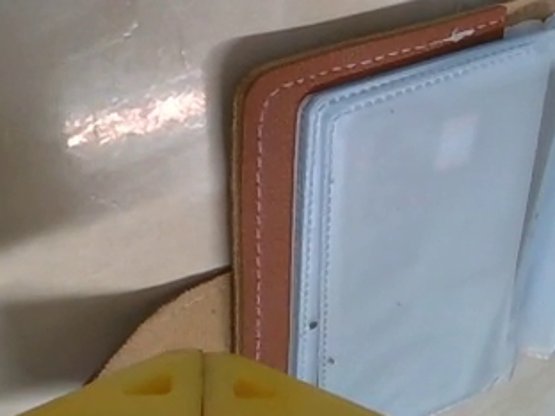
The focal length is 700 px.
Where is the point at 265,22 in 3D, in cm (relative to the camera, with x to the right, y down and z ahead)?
(-0.2, -2.9, 10.8)

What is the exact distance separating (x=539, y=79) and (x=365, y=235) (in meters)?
0.045

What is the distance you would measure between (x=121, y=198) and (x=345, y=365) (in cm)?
6.6

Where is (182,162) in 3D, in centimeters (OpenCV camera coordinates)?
(-1.6, -0.7, 11.3)

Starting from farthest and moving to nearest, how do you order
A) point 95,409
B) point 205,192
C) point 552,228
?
1. point 552,228
2. point 205,192
3. point 95,409

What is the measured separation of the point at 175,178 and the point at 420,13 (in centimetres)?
5.3

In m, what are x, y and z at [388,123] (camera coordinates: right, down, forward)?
(0.019, -0.015, 0.122)

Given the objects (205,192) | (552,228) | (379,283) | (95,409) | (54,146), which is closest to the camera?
(95,409)

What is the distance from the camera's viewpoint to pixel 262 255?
0.125m

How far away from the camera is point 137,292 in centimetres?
12.3

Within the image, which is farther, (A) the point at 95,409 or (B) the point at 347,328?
(B) the point at 347,328

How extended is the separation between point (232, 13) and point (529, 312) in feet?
0.382

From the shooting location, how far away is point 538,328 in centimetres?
18.7

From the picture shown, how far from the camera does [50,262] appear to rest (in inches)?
4.27

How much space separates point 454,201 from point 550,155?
0.090 ft

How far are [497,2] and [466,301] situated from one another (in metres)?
0.065

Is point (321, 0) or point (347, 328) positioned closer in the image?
point (321, 0)

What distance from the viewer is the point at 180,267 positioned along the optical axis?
12.5cm

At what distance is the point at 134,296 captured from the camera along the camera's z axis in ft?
0.402

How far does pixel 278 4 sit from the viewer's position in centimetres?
10.8

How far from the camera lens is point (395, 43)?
0.118m

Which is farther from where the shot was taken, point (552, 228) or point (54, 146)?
point (552, 228)

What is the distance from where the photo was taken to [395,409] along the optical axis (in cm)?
17.1
